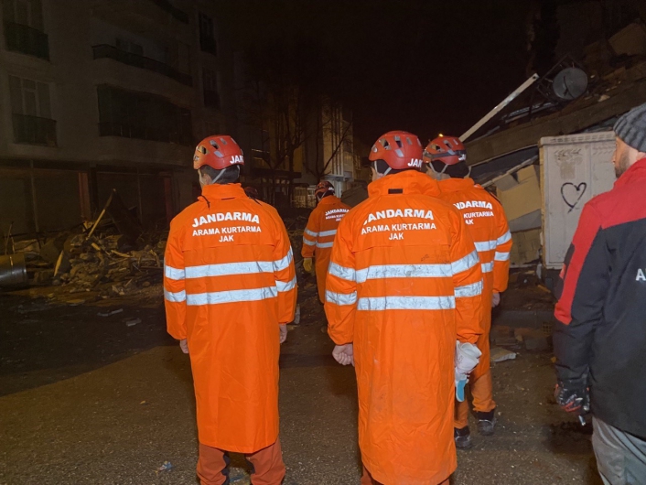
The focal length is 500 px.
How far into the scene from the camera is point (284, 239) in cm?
313

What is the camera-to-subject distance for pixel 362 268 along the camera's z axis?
2557mm

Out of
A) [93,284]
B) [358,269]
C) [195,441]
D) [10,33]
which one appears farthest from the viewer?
[10,33]

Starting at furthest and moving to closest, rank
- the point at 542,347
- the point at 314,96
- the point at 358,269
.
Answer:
the point at 314,96
the point at 542,347
the point at 358,269

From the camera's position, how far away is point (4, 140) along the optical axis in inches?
758

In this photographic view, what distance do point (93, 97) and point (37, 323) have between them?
57.2 feet

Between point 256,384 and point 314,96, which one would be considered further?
point 314,96

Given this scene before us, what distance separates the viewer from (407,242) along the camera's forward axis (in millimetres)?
2455

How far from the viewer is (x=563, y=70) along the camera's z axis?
32.8ft

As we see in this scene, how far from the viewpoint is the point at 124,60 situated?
24266 mm

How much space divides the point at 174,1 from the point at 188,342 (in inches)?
1226

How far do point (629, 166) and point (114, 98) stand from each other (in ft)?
83.3

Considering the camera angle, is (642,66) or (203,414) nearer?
(203,414)

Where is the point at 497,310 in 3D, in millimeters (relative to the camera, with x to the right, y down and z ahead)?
(2413, 944, 6855)

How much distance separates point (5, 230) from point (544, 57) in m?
21.8

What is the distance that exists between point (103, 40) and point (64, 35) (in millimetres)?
2382

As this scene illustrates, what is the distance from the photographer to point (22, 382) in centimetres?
572

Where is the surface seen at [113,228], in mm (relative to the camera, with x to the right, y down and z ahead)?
(-6325, -427, 14914)

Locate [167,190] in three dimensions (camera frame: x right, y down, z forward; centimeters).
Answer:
(-891, -297, 2845)

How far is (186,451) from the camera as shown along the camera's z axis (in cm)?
395

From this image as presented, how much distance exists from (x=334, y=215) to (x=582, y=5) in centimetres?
1721

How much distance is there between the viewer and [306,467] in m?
3.67
